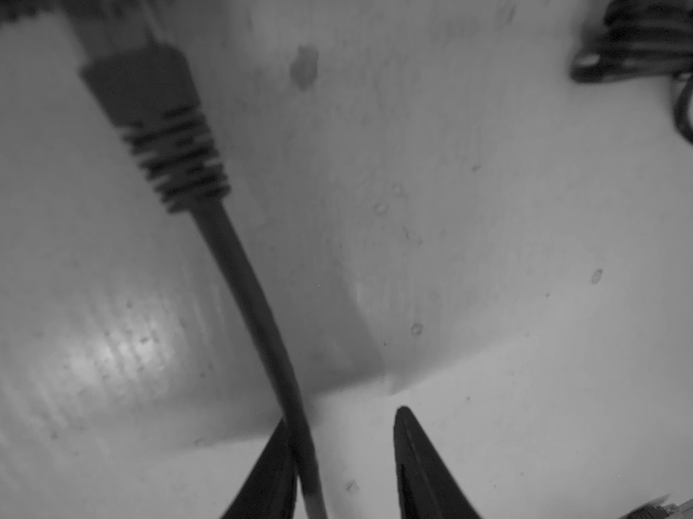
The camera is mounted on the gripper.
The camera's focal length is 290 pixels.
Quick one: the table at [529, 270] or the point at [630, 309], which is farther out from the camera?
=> point at [630, 309]
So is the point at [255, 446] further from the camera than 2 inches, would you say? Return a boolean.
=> True
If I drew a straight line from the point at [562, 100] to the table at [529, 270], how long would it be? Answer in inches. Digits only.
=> 2.0
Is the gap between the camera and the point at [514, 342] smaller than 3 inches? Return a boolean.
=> False
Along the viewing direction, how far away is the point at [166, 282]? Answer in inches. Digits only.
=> 2.8
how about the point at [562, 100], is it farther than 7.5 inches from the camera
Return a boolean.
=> False
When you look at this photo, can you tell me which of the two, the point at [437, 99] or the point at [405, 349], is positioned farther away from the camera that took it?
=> point at [405, 349]
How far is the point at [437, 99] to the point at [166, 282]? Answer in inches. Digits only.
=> 3.1
